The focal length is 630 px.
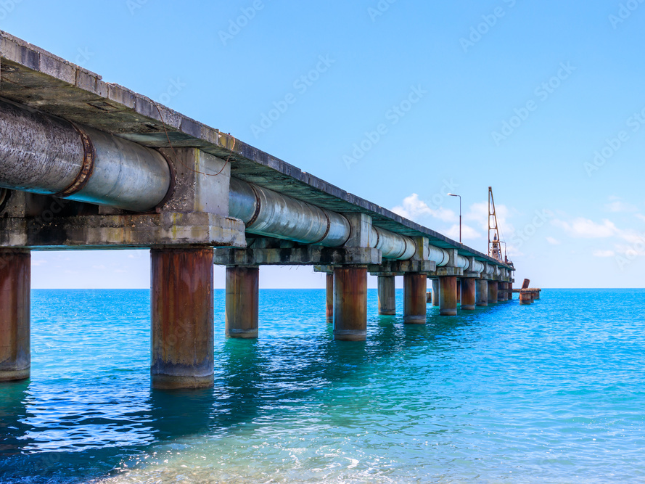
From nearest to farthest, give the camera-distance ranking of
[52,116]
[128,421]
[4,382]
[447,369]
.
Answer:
[52,116] → [128,421] → [4,382] → [447,369]

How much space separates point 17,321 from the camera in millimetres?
14536

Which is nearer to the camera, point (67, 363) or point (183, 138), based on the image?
point (183, 138)

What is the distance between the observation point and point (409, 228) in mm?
29738

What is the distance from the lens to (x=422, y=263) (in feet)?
109

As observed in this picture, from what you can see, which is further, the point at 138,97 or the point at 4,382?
the point at 4,382

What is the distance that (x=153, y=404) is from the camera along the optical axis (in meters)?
12.5

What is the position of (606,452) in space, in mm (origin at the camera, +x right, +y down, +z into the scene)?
(4575, 3393, 10007)

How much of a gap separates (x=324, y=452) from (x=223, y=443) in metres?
1.66

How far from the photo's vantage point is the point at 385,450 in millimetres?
9811

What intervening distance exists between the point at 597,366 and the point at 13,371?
1800 centimetres

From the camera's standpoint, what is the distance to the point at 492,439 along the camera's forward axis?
35.1 ft

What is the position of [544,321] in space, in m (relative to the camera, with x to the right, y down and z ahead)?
(16.84, 6.05, 47.15)

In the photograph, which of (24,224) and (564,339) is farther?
(564,339)

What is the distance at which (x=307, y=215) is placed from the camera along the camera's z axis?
19309 mm

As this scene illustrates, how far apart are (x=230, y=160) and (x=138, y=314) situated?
6286 cm

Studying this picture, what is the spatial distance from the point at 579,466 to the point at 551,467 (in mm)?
464

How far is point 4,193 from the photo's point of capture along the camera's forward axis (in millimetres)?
13122

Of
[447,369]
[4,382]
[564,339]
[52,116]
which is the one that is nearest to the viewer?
[52,116]

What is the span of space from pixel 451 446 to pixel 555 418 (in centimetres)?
349

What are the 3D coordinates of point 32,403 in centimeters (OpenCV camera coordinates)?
(-602, 334, 1311)

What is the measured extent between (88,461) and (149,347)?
1764cm

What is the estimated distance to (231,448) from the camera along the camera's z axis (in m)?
9.72
